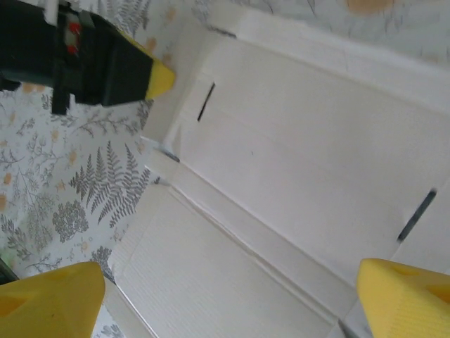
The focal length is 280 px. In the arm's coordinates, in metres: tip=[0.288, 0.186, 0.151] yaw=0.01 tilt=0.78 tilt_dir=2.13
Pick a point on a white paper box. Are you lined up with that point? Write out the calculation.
White paper box: at (311, 154)
Where the gripper would land if it went straight down: (310, 244)
Error right in the picture ~ 0.007 m
Error up in the picture ~ 0.072 m
Picture right, in the arm's axes = (cos(yaw), sin(yaw)) = (cos(0.01), sin(0.01)) = (1.000, 0.010)
Picture up, in the arm's axes = (-sin(yaw), cos(yaw)) = (-0.010, 1.000)
Move = error right * picture right + error up * picture up = 0.007 * (1.000, 0.010) + 0.072 * (-0.010, 1.000) = (0.006, 0.072) m
New position = tip + move = (0.288, 0.186) + (0.006, 0.072) = (0.294, 0.258) m
Length of the move = sqrt(0.006**2 + 0.072**2) = 0.072 m
Lined up (within 0.02 m)? 0.072 >= 0.02, so no
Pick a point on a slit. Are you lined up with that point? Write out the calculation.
Slit: at (424, 205)
Where the gripper would land if it went straight down: (310, 244)
Error right in the picture ~ 0.077 m
Error up in the picture ~ 0.026 m
Picture right, in the arm's axes = (cos(yaw), sin(yaw)) = (cos(0.01), sin(0.01)) = (1.000, 0.010)
Picture up, in the arm's axes = (-sin(yaw), cos(yaw)) = (-0.010, 1.000)
Move = error right * picture right + error up * picture up = 0.077 * (1.000, 0.010) + 0.026 * (-0.010, 1.000) = (0.077, 0.027) m
New position = tip + move = (0.288, 0.186) + (0.077, 0.027) = (0.365, 0.213) m
Length of the move = sqrt(0.077**2 + 0.027**2) = 0.082 m
Lined up (within 0.02 m)? 0.082 >= 0.02, so no
